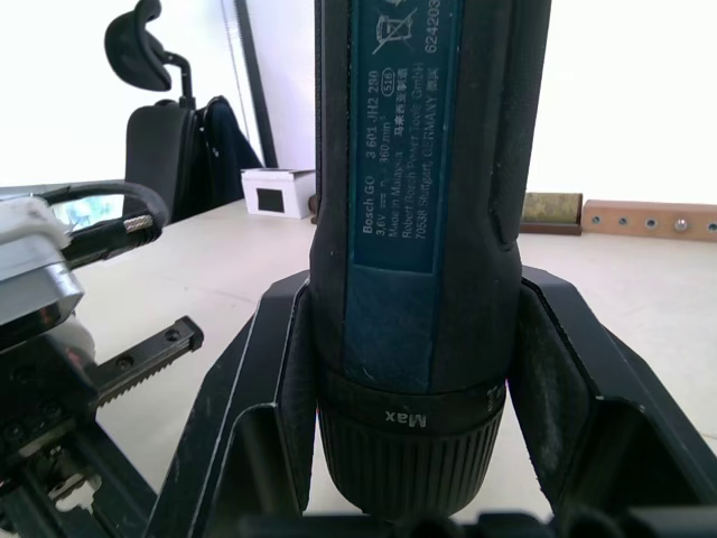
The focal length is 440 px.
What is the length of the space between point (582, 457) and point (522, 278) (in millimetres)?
30

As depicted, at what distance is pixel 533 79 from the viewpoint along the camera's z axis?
0.062 metres

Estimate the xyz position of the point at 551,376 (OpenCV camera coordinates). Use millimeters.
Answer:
(29, 16, 65)

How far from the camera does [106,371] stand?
151mm

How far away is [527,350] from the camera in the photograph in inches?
2.89

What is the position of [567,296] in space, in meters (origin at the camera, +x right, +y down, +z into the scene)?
(0.034, 0.005, 0.072)

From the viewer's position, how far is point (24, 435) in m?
0.122

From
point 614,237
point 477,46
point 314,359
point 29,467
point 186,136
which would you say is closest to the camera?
point 477,46

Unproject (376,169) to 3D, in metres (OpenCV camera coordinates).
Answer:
(0.003, -0.014, 0.064)

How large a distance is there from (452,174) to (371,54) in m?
0.020

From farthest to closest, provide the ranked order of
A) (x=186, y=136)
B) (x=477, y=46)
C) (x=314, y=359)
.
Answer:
(x=186, y=136) > (x=314, y=359) > (x=477, y=46)

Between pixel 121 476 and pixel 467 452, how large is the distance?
0.107 meters

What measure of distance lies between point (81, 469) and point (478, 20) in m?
0.157

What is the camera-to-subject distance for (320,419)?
8.6 centimetres

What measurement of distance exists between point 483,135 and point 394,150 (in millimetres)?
12

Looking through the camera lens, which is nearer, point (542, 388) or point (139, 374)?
point (542, 388)

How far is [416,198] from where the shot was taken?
64 millimetres

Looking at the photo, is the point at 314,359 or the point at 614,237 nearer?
the point at 314,359

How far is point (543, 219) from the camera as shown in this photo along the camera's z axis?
1.845 feet

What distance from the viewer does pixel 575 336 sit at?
63 mm

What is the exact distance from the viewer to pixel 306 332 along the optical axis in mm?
78

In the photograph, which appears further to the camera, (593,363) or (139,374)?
(139,374)

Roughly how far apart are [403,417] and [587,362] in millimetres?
30
